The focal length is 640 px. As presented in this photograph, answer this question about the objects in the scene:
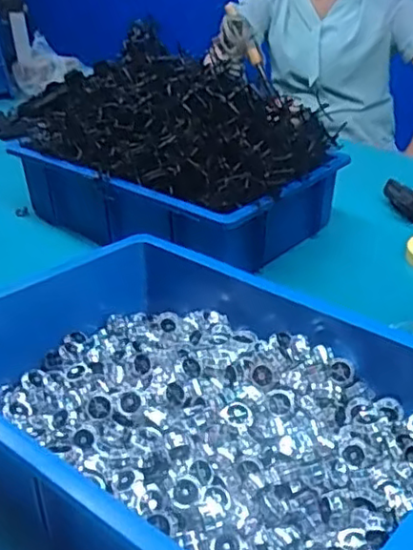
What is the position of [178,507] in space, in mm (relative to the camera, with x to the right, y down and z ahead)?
(-19, 166, 451)

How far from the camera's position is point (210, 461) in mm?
485

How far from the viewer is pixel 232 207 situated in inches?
32.77

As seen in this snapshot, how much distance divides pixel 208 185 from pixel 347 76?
1.012 metres

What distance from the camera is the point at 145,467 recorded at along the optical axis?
0.488 meters

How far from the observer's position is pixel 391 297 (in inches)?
36.18

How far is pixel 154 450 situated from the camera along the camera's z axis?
1.600 ft

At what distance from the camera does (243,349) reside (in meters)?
0.607

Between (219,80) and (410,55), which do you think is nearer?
(219,80)

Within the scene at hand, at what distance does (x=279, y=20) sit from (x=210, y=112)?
0.923 metres

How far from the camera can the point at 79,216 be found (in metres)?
1.029

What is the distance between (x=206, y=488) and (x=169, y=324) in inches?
9.12

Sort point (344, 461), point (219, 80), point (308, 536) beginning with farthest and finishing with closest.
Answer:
point (219, 80) → point (344, 461) → point (308, 536)

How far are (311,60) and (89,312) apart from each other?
122.2 cm

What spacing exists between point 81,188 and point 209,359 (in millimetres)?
489

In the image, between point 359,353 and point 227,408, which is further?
point 359,353

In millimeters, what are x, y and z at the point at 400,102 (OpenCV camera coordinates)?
(521, -461, 1720)

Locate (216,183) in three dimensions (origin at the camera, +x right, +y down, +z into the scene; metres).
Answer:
(0.015, -0.119, 0.853)

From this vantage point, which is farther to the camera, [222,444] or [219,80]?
[219,80]

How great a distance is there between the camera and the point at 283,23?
5.597ft

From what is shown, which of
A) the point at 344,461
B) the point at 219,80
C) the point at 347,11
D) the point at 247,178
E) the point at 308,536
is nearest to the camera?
the point at 308,536

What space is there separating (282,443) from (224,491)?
0.062 metres

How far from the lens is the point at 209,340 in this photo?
0.632 metres
